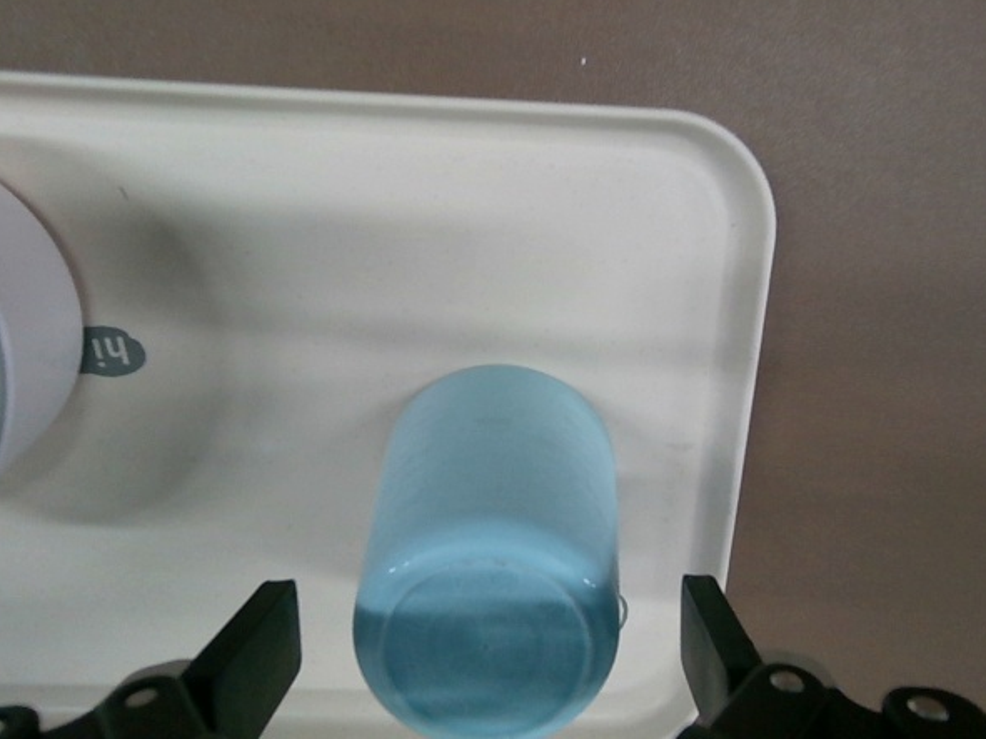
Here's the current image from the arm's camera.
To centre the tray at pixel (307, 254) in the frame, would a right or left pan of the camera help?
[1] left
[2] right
1

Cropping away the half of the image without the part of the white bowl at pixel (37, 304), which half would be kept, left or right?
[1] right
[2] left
2

